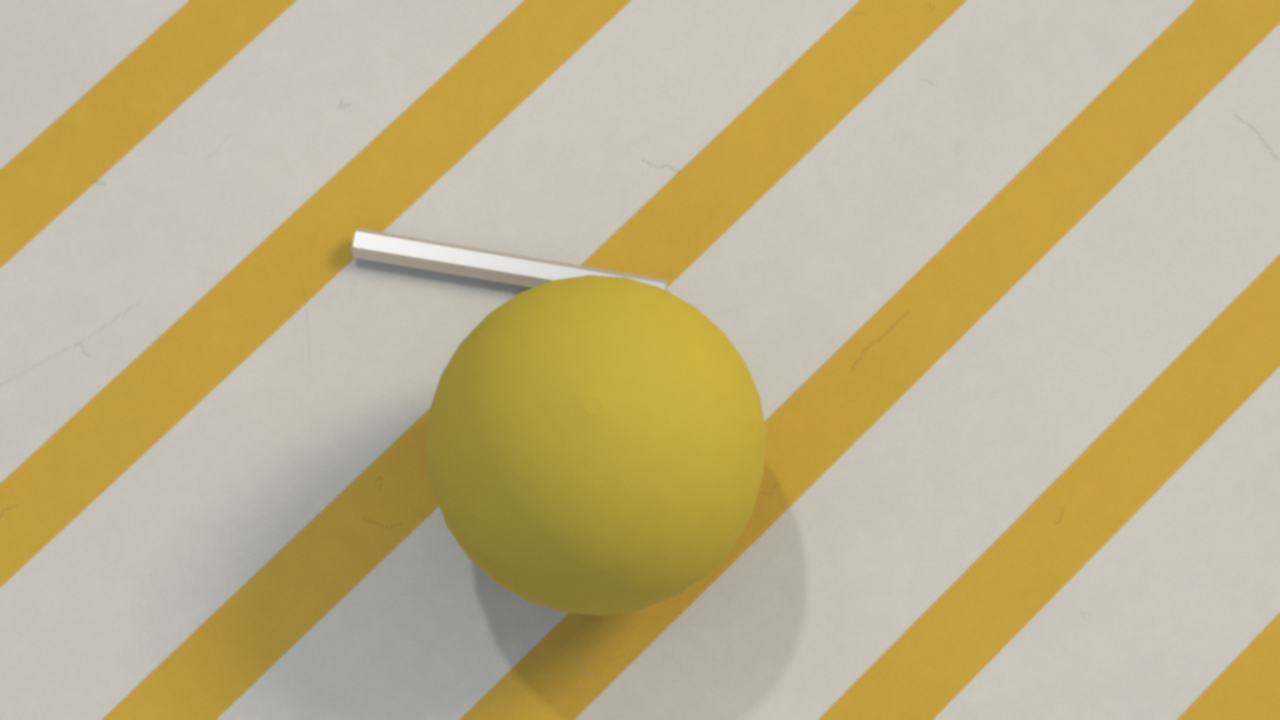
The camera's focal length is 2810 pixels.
distance camera to the ball at (x=596, y=445) (cm)	36.2
pixel (x=564, y=547) distance to camera (cm)	36.6
measured distance pixel (x=1181, y=601) to the ball at (x=596, y=445) (cm)	9.6
distance from camera to pixel (x=1181, y=601) (cm)	40.3
